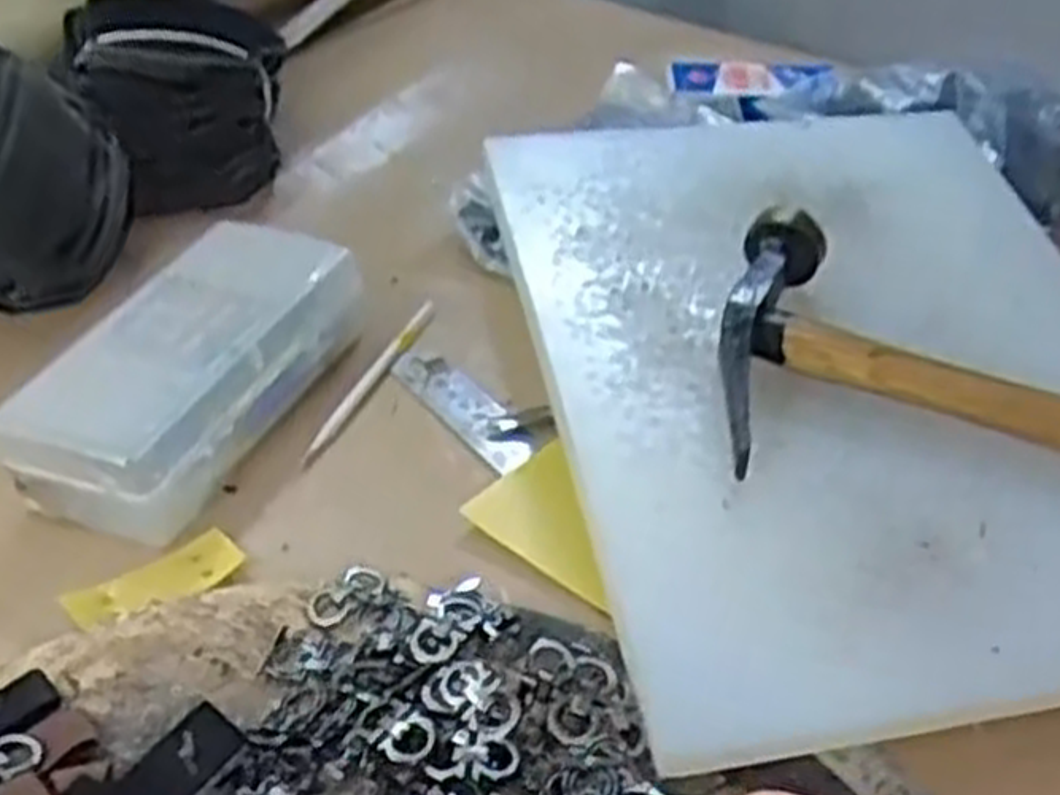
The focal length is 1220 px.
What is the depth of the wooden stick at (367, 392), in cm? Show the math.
Opposite edges: (433, 303), (303, 465)
Physical size ~ 9.5 cm
Size in pixels = sqrt((433 - 303)**2 + (465 - 303)**2) = 208 px
Depth = focal length * physical size / size in pixels = 1220 * 9.5 / 208 = 55.7 cm
